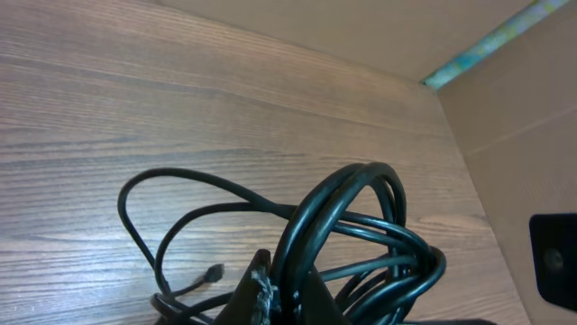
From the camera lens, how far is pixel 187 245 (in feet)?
1.152

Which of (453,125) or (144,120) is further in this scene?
(453,125)

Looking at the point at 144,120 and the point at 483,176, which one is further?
the point at 483,176

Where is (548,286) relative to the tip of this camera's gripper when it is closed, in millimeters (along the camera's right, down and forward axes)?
(119, 23, 38)

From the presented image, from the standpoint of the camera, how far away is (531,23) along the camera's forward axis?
0.648 metres

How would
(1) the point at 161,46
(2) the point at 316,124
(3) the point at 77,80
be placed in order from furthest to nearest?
(2) the point at 316,124
(1) the point at 161,46
(3) the point at 77,80

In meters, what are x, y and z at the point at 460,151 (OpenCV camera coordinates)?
(0.449, -0.031, 0.766)

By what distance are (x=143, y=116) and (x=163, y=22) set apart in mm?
184

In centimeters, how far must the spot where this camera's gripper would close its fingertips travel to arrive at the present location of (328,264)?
36.3

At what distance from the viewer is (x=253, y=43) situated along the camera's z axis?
0.550 meters

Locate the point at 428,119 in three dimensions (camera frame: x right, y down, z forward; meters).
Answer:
(0.358, -0.111, 0.751)

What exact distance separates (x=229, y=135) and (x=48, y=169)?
0.717 feet

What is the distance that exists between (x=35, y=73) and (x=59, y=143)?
0.096 metres

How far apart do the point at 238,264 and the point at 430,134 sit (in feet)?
1.911

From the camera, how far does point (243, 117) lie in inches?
18.48

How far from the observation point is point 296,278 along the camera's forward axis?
7.9cm

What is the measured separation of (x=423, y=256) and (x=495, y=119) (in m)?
0.736

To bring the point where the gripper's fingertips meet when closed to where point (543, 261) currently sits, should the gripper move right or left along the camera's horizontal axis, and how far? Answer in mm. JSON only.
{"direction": "right", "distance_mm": 119}

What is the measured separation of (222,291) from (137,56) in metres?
0.345

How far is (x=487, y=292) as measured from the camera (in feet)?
1.921

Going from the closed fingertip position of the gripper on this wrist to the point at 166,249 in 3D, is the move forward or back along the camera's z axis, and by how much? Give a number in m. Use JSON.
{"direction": "forward", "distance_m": 0.242}

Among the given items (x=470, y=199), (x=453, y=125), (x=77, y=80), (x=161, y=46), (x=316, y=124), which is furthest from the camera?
(x=453, y=125)

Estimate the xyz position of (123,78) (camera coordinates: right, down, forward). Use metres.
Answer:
(-0.227, -0.116, 0.397)

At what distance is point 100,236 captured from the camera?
12.30 inches

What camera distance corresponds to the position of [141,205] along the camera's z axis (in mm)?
345

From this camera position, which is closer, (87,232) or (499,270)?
(87,232)

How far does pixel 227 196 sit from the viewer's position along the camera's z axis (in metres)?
0.402
